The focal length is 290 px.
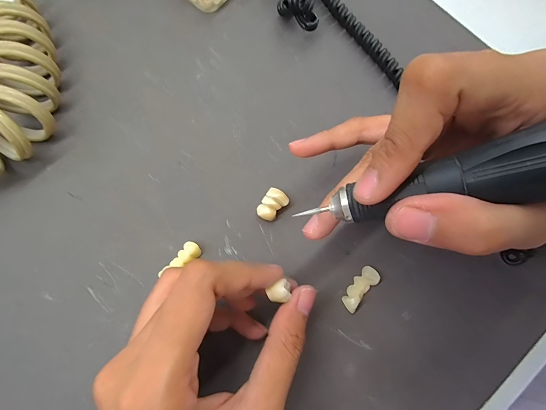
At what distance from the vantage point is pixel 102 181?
185 mm

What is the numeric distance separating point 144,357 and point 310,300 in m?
0.075

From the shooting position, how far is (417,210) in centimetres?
9.7

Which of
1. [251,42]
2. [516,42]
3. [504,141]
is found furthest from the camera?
[516,42]

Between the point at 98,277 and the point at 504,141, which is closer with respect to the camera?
the point at 504,141

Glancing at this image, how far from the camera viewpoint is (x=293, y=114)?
193 millimetres

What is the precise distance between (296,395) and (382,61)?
21.2 centimetres

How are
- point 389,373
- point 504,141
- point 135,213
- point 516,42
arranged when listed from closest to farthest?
point 504,141 < point 389,373 < point 135,213 < point 516,42

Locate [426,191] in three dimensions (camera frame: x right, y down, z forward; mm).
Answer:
(54, -5, 101)

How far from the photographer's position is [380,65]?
19.4cm

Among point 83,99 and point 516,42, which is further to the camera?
point 516,42

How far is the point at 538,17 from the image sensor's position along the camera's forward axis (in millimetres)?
239

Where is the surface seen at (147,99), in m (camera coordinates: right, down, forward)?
(-0.085, -0.071, 0.194)

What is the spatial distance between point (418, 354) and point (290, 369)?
3.41 inches

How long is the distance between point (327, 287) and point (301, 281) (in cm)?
1.6

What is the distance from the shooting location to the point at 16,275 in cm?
17.3

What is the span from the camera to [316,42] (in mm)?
203

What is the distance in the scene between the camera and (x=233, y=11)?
208 millimetres

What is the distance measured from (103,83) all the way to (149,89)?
0.032 meters

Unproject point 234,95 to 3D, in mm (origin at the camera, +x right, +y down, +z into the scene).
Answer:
(-27, -75, 195)

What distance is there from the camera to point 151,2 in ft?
0.687

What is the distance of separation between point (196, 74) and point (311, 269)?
0.153 metres

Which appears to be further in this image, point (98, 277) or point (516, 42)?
point (516, 42)
